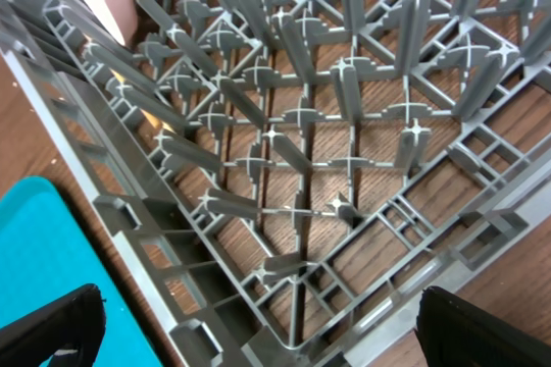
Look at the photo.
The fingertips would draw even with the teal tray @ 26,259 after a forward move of 217 mm.
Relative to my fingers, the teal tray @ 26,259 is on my left.
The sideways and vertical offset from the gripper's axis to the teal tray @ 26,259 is 258 mm left and 155 mm down.
